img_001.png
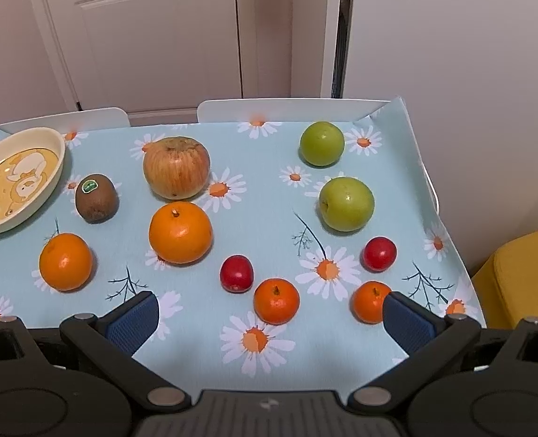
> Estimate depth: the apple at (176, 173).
35.2 centimetres.
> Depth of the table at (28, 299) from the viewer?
30.8 centimetres.
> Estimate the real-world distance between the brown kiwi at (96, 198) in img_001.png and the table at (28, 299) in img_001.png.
13.9 centimetres.
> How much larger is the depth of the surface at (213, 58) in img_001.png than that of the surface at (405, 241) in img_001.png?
93.1 centimetres.
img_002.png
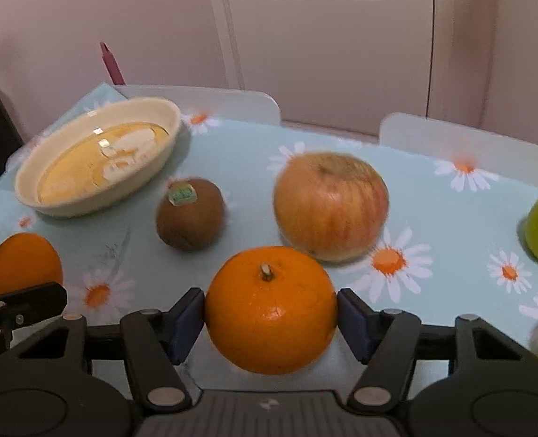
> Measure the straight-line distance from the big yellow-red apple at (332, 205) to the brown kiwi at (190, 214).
10.0 centimetres.
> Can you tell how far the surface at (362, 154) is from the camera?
31.2 centimetres.
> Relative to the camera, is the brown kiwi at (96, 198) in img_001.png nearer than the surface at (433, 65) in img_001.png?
Yes.
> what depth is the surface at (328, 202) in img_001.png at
34.3 centimetres.
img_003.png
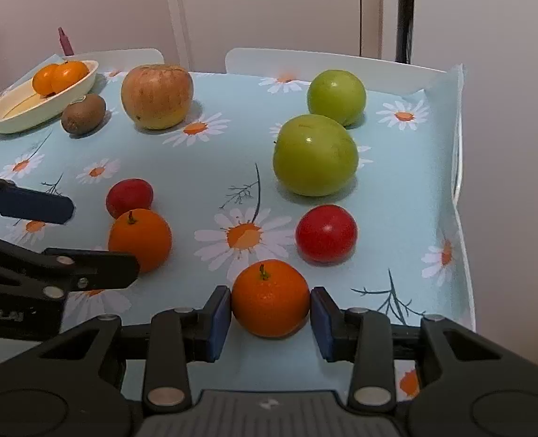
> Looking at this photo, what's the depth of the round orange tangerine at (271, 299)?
13.5 centimetres.
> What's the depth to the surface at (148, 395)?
5.8 centimetres.
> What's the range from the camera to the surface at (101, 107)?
35.2 centimetres.
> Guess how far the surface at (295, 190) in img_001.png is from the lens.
40.4 centimetres.
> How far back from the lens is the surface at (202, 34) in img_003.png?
136.9 centimetres.
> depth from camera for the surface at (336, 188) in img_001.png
34.0 centimetres.
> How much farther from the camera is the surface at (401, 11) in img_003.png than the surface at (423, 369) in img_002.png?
18.4 centimetres.
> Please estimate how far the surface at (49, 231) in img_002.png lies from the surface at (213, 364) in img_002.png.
22.6 centimetres.
